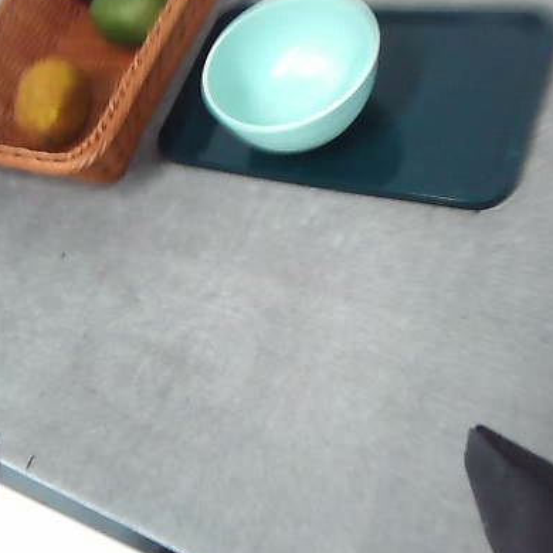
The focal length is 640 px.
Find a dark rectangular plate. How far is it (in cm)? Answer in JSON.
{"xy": [461, 112], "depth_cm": 42.5}
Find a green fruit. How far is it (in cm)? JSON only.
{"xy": [129, 7], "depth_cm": 51.2}
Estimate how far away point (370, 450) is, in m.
0.356
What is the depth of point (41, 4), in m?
0.586
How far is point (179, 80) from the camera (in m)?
0.538
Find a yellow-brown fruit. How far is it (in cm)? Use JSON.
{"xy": [50, 98], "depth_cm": 50.1}
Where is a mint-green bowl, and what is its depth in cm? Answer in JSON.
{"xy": [291, 67], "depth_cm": 47.9}
